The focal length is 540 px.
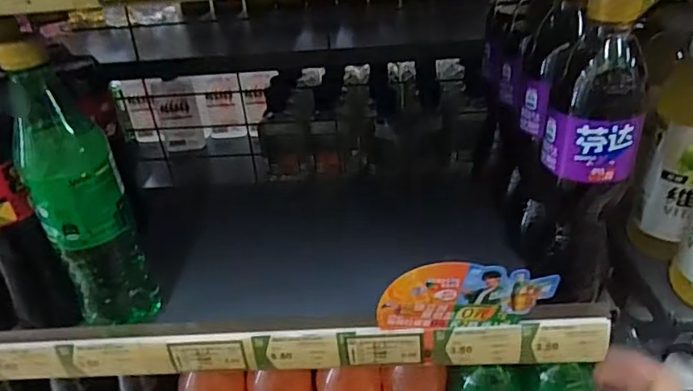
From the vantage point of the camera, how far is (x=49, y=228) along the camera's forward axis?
0.391m

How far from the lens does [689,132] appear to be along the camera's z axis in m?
0.420

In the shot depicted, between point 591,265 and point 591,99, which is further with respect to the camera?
point 591,265

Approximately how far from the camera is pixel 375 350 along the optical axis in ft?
1.440

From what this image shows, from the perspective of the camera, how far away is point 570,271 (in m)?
0.419

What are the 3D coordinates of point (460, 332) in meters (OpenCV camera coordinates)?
(0.090, 0.109, 0.427)

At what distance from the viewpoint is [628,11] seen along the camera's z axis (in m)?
0.327

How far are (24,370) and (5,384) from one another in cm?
7.9

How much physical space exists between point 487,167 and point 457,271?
0.233m

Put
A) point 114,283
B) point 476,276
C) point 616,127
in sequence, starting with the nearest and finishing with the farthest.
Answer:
1. point 616,127
2. point 476,276
3. point 114,283

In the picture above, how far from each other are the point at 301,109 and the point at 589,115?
396 millimetres

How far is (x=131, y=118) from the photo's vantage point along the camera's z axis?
2.812ft

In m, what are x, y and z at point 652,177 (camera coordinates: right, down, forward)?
(0.261, -0.016, 0.459)

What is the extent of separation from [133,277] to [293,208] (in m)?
0.474

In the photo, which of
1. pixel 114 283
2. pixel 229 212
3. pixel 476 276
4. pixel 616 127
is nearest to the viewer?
pixel 616 127

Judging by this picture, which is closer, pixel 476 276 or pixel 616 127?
pixel 616 127

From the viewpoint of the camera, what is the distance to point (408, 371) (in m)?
0.495

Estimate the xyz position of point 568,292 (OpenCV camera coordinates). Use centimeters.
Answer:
(17.6, 7.7, 42.7)

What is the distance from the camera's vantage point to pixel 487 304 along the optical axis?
1.349 ft

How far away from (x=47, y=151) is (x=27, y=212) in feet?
0.198

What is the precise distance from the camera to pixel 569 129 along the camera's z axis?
367 mm

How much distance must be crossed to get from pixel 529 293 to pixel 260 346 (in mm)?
217
